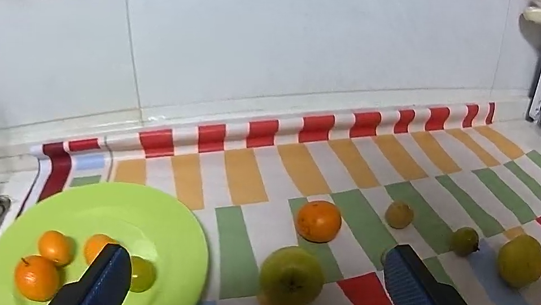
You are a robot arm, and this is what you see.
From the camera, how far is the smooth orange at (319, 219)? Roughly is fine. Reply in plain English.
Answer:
I'd estimate 30 cm.
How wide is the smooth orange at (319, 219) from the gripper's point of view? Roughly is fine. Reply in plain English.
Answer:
Just about 4 cm.
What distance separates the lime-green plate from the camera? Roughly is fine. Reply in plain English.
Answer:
Approximately 32 cm.
